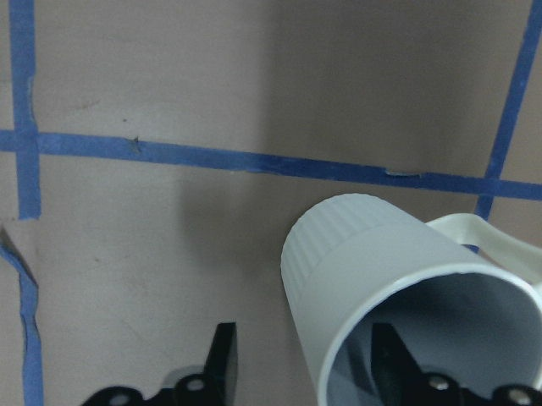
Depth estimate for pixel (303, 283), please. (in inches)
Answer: 6.3 inches.
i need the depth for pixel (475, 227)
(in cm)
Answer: 21.7 centimetres.
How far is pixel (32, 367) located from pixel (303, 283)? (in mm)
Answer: 160 millimetres.
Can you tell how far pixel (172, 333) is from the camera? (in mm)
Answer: 216 millimetres.
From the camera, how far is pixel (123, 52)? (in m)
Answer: 0.173 metres.
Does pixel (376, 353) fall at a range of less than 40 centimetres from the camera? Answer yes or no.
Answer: Yes.
